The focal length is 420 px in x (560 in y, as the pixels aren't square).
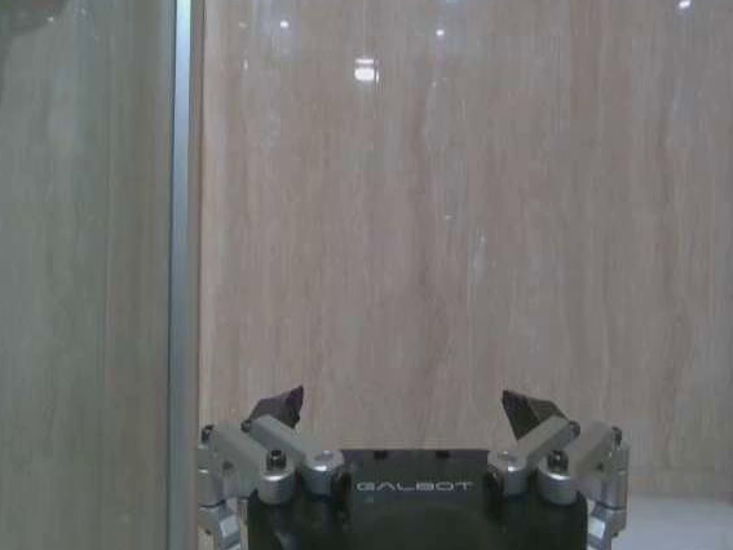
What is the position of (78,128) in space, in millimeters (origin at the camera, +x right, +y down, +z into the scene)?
(-450, -171, 683)

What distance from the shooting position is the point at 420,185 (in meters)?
0.68

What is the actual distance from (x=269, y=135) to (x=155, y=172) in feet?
0.59

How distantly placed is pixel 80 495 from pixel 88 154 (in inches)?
15.30

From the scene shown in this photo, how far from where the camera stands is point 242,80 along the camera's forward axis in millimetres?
714

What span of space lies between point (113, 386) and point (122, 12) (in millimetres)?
434

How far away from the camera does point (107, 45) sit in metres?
0.68

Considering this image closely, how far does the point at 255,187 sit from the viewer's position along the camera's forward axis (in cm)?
70.1

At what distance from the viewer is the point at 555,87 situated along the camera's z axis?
681 mm

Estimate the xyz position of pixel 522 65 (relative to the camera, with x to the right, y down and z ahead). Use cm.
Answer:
(25.8, -26.0, 68.7)

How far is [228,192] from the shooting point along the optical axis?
0.70 m

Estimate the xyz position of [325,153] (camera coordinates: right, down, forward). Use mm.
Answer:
(-68, -148, 696)

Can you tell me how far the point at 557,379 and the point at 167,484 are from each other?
23.89 inches

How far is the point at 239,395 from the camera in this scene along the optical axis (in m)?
0.69

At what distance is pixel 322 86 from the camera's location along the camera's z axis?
704mm

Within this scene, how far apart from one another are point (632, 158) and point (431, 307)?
0.38 m

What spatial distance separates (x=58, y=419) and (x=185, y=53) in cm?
45.9

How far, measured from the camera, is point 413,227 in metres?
0.68
